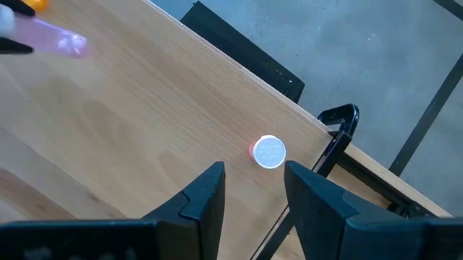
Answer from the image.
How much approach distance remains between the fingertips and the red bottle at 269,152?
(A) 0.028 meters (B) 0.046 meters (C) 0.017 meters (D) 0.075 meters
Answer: (D)
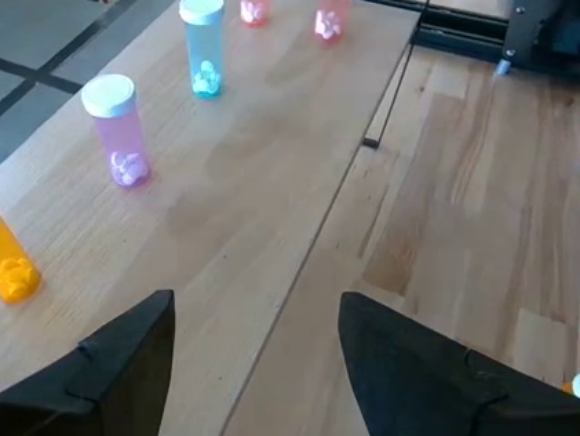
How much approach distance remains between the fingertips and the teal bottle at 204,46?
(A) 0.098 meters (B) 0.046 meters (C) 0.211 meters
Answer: (C)
